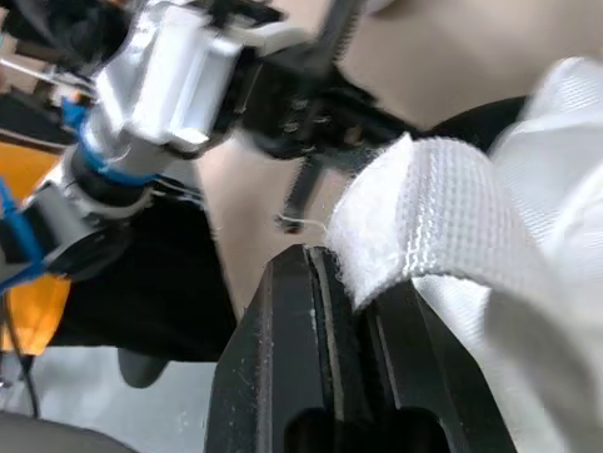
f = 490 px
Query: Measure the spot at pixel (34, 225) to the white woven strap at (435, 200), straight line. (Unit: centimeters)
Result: 33.8
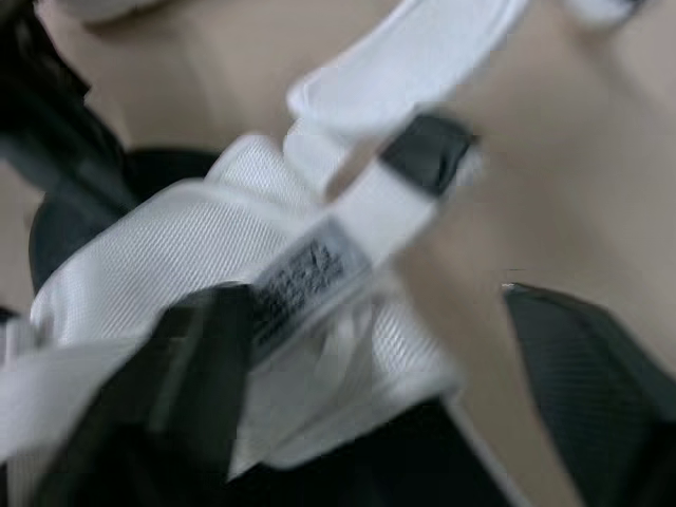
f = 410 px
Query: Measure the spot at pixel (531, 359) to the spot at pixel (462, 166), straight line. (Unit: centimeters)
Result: 4.6
